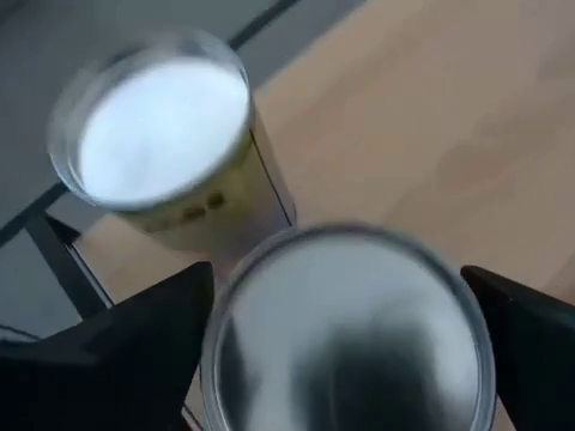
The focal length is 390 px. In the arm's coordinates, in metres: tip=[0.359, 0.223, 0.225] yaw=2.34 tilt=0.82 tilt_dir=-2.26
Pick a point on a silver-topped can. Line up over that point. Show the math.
Silver-topped can: pixel (343, 335)
Where the gripper would land: (344, 286)
Gap right in the picture ≈ 0.000 m
Gap up in the picture ≈ -0.017 m
Picture right, in the arm's axes = (cos(yaw), sin(yaw)) = (cos(2.34), sin(2.34)) = (-0.696, 0.718)
Picture up, in the arm's axes = (-sin(yaw), cos(yaw)) = (-0.718, -0.696)
Move = gap right · picture right + gap up · picture up = 0.000 · (-0.696, 0.718) + (-0.017) · (-0.718, -0.696) = (0.012, 0.012) m
Goal = tip + move = (0.359, 0.223) + (0.012, 0.012) = (0.371, 0.235) m
Length of the move = √(0.012² + 0.012²) = 0.017 m
Already lined up (within 0.02 m)? 0.017 < 0.02, so yes
